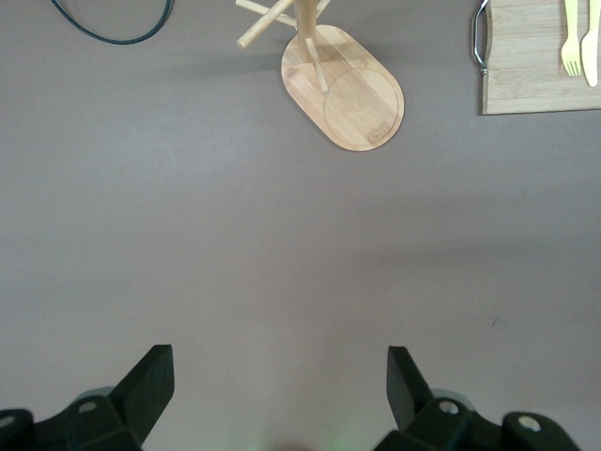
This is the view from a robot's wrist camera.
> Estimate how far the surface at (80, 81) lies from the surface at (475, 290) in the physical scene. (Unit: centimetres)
~75.7 centimetres.
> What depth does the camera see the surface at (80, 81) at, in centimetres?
~59.3 centimetres.
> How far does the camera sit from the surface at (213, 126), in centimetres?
~60.1 centimetres.
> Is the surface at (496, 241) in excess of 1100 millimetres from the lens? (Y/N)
N.
